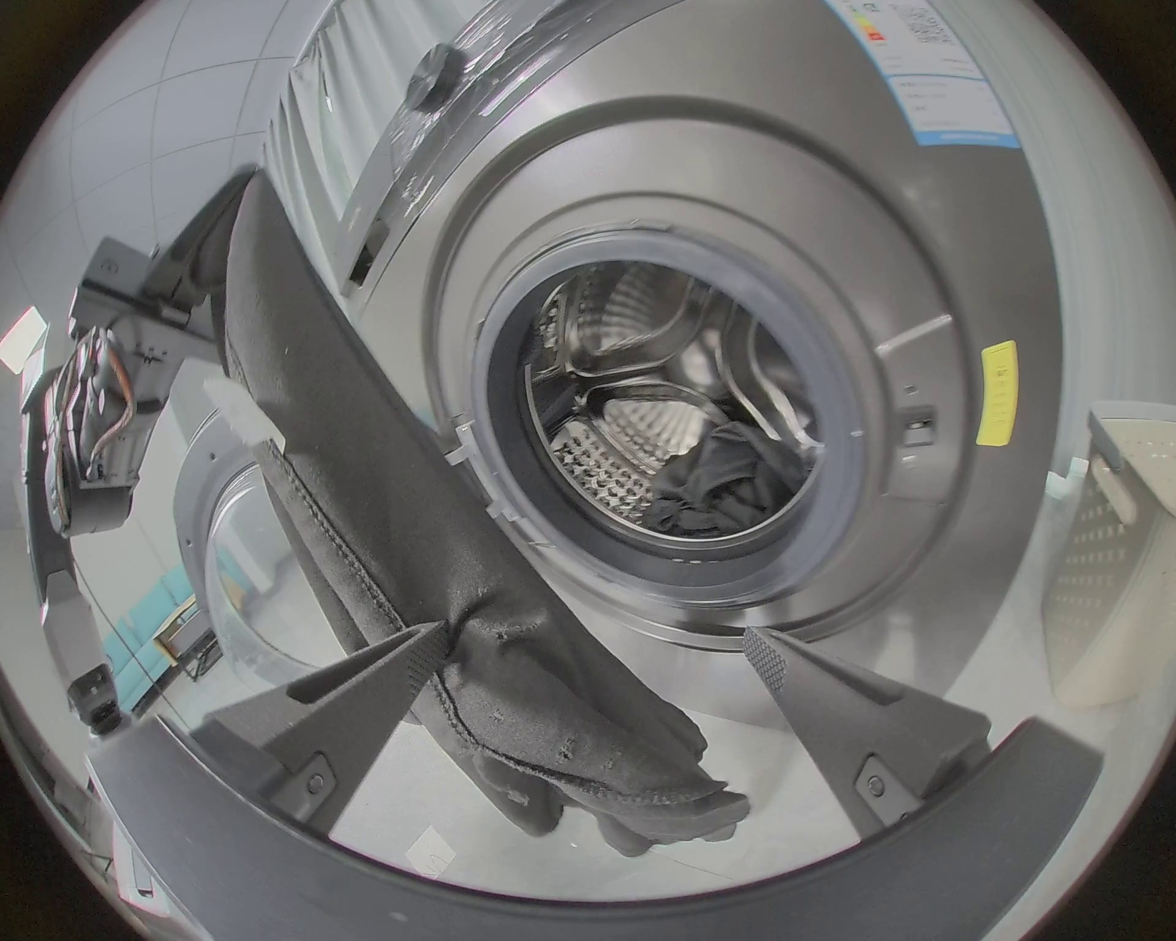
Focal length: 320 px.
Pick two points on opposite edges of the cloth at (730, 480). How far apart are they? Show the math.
Actual size ≈ 17.6 cm
Edge pixels: (661, 532), (781, 443)
Size in pixels = √((781 - 661)² + (532 - 443)²) = 149 px
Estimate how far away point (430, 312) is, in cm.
26.5
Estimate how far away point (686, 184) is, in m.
0.126
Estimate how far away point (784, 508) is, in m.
0.268
